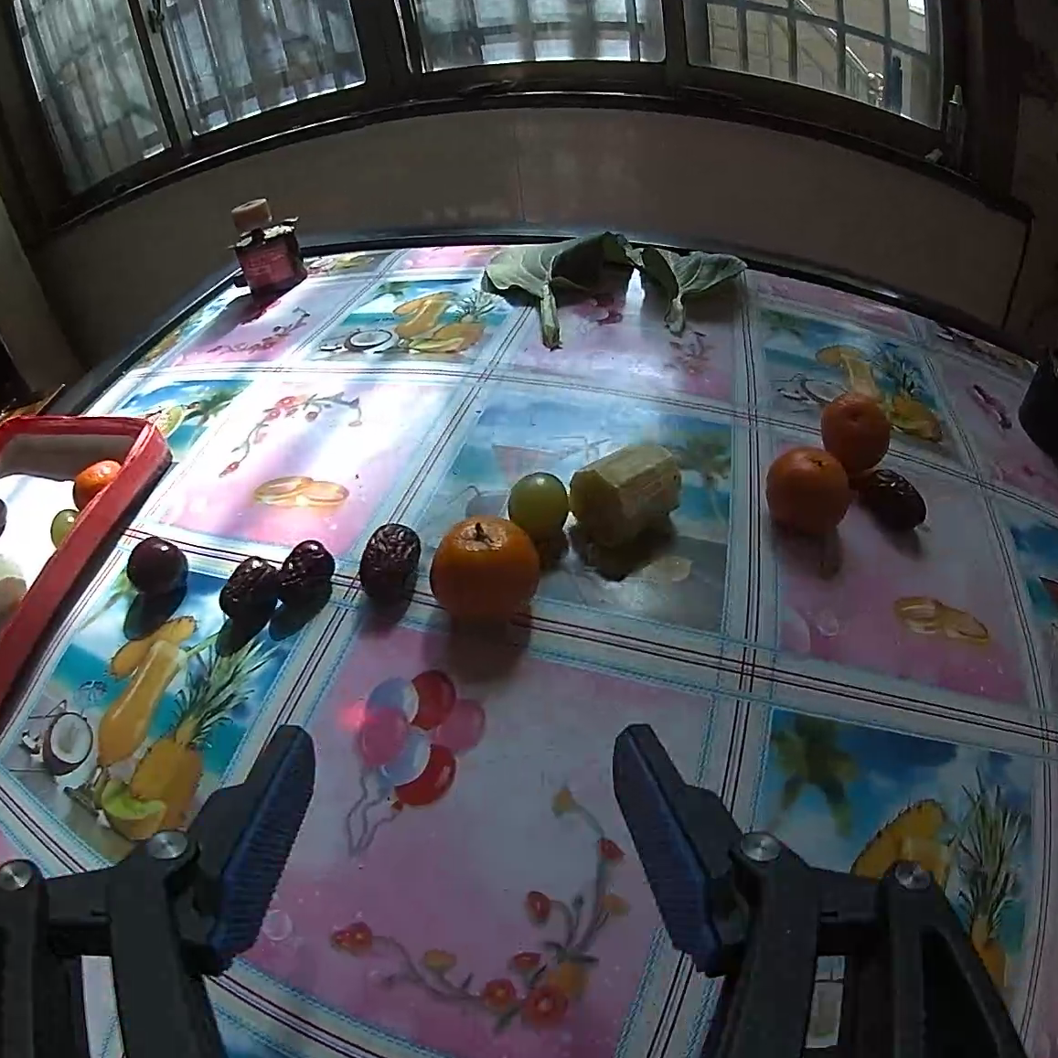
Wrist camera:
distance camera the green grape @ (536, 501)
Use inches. 8.0 in
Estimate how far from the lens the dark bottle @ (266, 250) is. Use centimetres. 40.7 cm
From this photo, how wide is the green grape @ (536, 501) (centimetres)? 2.2 cm
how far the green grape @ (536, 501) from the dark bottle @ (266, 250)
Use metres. 0.390 m
